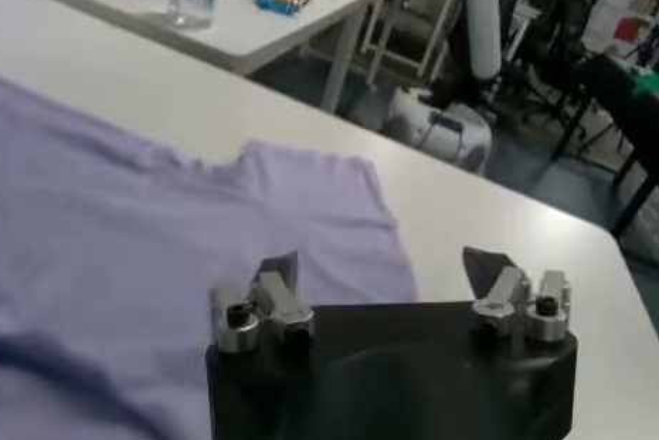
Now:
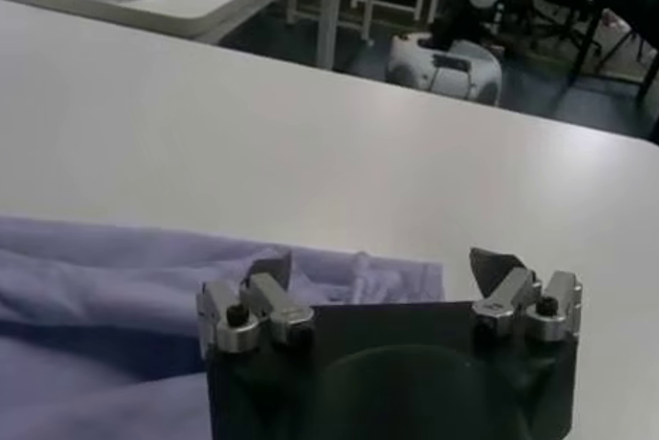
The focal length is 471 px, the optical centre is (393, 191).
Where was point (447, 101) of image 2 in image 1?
[435, 163]
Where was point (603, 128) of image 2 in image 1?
[576, 207]
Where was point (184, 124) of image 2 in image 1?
[228, 147]
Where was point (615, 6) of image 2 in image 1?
[601, 99]
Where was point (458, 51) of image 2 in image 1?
[454, 113]
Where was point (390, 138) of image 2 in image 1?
[390, 188]
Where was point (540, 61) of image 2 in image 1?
[528, 135]
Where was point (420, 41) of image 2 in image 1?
[420, 97]
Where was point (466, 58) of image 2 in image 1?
[461, 121]
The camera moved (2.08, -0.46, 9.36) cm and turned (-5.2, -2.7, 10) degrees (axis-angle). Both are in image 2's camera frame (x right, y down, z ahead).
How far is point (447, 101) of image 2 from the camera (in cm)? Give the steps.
In image 1: (435, 163)
Lens distortion: small
With the camera's turn undone = (435, 163) rotated by (5.2, 2.7, -10) degrees = (449, 111)
Parallax in y = 111 - 101 = 10 px
Pixels from centre = 111 - 191 = -80 px
Depth = (focal length * move down - pixels from centre * move ahead) / parallax = (471 * (-0.46) - (-80) * 9.36) / 10 = (-216.66 - (-748.8)) / 10 = 532.14 / 10 = 53.2 cm
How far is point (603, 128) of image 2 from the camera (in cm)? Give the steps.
In image 1: (576, 207)
Lens distortion: small
With the camera's turn undone = (576, 207) rotated by (5.2, 2.7, -10) degrees = (599, 130)
Parallax in x = 599 - 603 = -4 px, too small to triangulate
Depth by eye: about 254.2 cm
